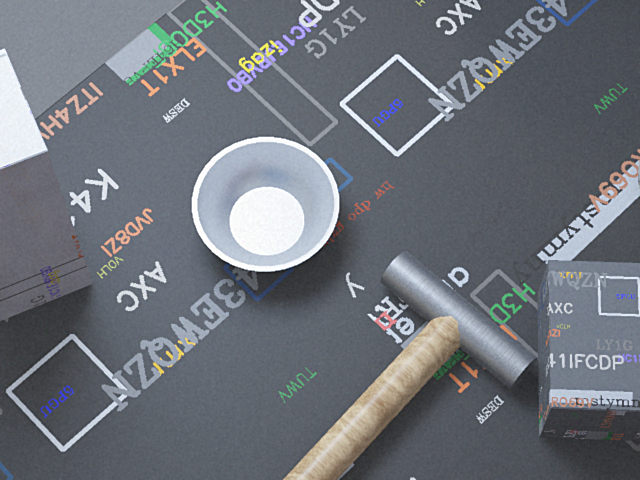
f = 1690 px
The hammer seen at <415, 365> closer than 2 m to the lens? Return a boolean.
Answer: true
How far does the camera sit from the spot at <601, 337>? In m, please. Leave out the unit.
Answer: 1.037
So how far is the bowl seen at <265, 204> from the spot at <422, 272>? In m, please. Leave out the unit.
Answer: 0.120
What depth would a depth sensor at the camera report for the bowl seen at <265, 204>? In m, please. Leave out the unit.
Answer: 1.136
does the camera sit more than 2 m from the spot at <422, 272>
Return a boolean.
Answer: false
